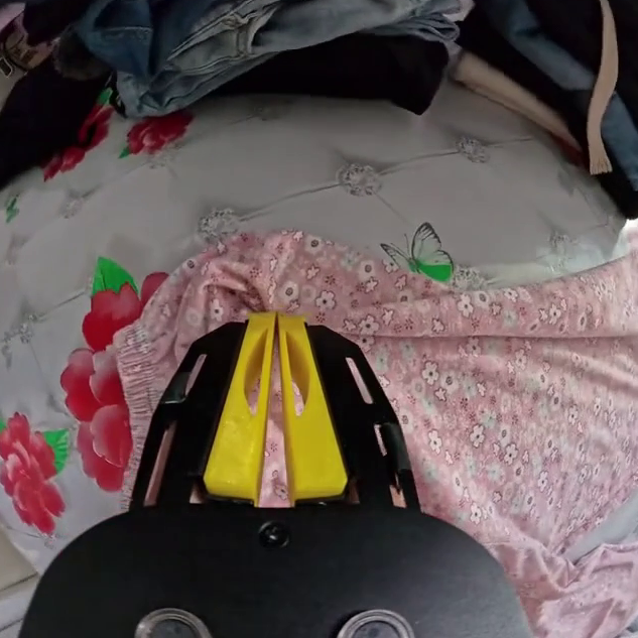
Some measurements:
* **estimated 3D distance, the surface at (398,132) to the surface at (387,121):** 18 mm
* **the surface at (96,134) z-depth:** 257 mm
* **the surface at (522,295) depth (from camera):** 190 mm
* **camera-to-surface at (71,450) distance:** 185 mm
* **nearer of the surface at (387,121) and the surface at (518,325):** The surface at (518,325)
